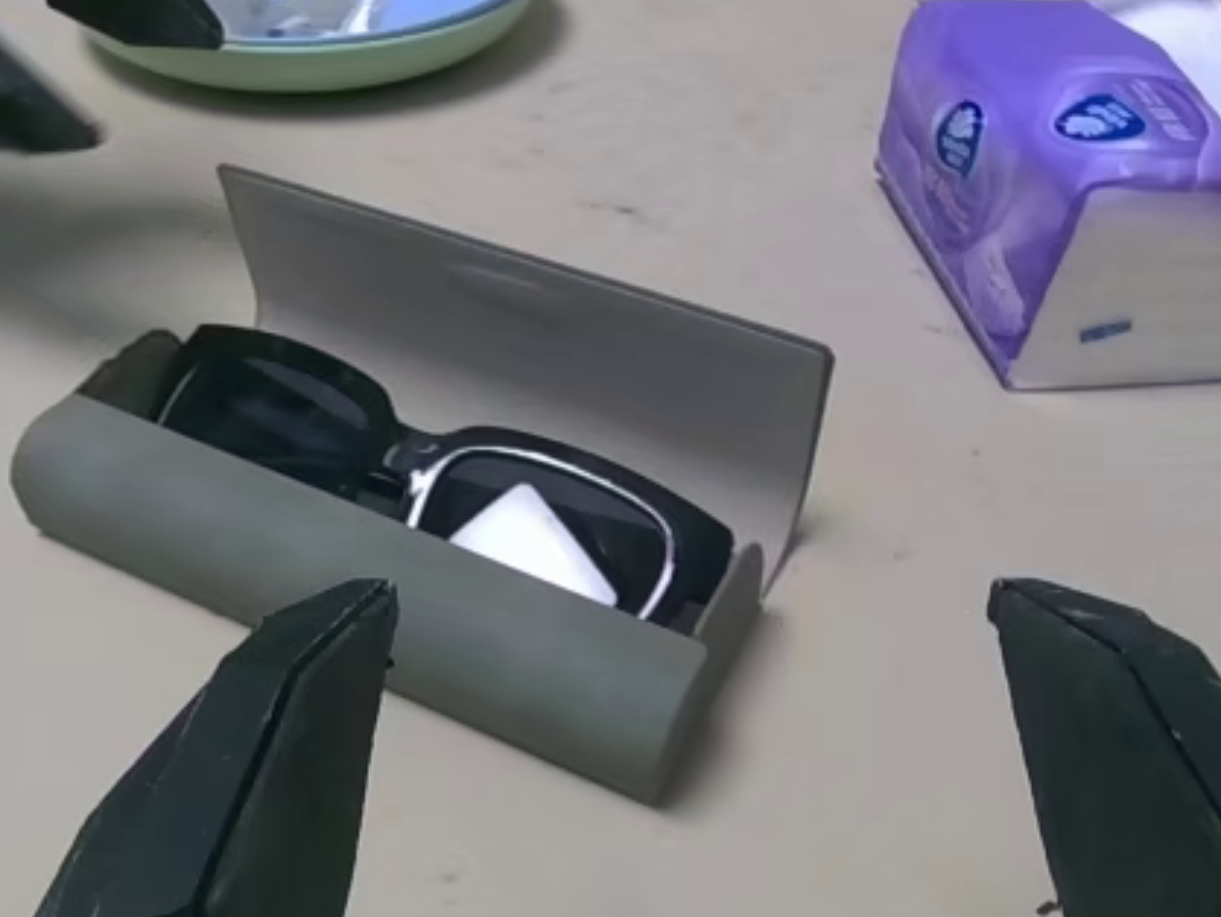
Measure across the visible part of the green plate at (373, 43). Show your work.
True size ≈ 13.0 cm
Edges: (148, 69), (508, 29)
Apparent size = √((508 - 148)² + (69 - 29)²) = 362 px
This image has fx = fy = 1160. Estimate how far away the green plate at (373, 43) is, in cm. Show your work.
Depth = focal length · true size / apparent size = 1160 · 13.0 / 362 = 41.7 cm
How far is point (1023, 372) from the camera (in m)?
0.305
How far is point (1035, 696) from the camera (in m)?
0.113
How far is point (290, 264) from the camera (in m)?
0.279
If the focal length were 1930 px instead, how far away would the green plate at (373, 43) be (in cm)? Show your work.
Depth = focal length · true size / apparent size = 1930 · 13.0 / 362 = 69.3 cm
